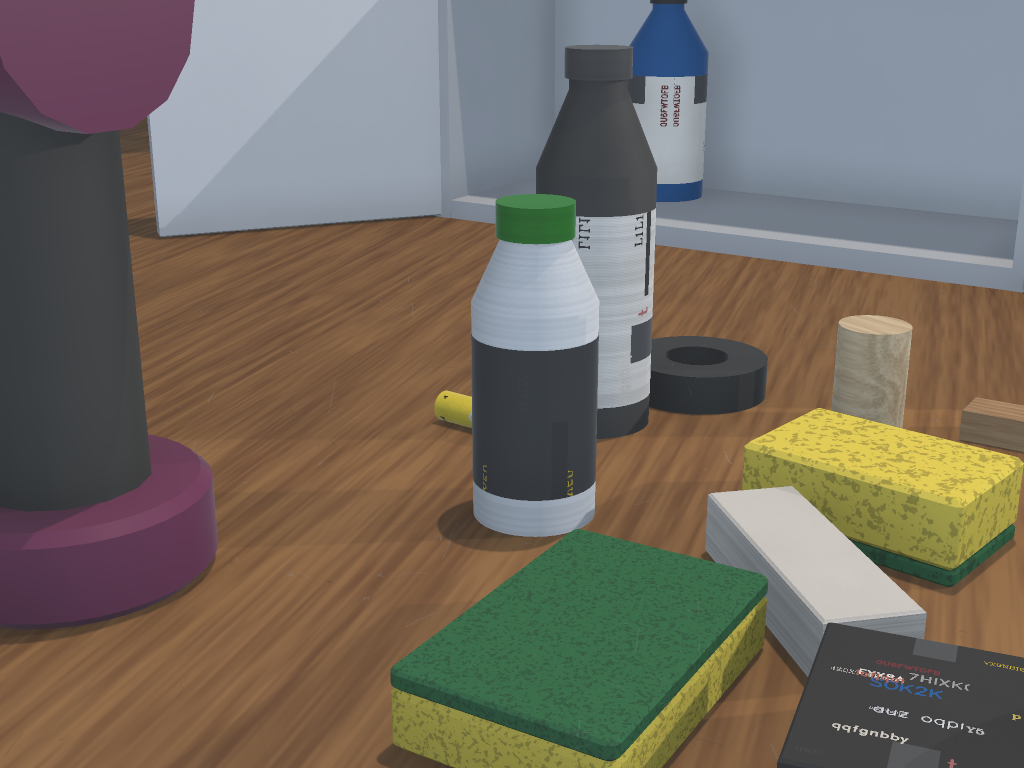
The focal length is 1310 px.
Seen from the camera, the bottle at pixel (672, 98) lies at a depth of 105 cm.
Looking at the spot at pixel (897, 114) and the block at pixel (805, 569), what sits nearer the lens is the block at pixel (805, 569).
The z-distance from the camera to the spot at pixel (465, 107) is 108 cm.
The sponge at pixel (894, 490) sits 47 cm from the camera.
The distance from the bottle at pixel (672, 98) to the block at pixel (805, 569) is 69 cm.
From the lens, the spot at pixel (217, 93) is about 100 cm away.
From the viewpoint of this photo, the spot at pixel (834, 4) is 104 cm away.
The camera sees the spot at pixel (489, 66) at a depth of 110 cm.
